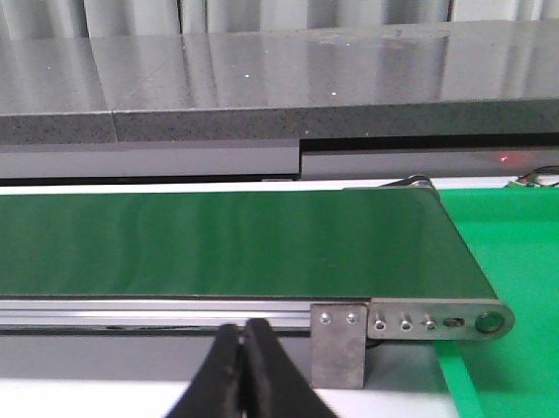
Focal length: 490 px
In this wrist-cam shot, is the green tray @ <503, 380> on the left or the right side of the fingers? right
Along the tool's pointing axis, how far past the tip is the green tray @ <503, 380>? around 16.2 centimeters
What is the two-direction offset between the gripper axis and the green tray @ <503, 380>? right by 16.4 centimeters; down by 13.2 centimeters
